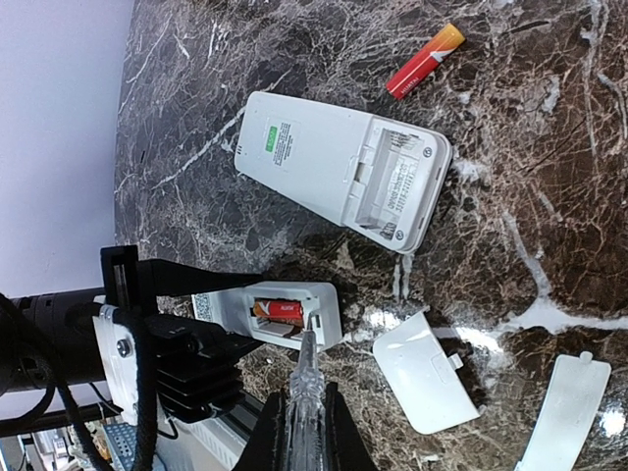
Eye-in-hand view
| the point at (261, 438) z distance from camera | 2.6 in. |
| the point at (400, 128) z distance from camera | 5.2 in. |
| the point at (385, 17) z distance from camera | 5.7 in. |
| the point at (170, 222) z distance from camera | 14.0 in. |
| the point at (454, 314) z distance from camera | 5.2 in. |
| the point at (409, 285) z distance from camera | 5.8 in. |
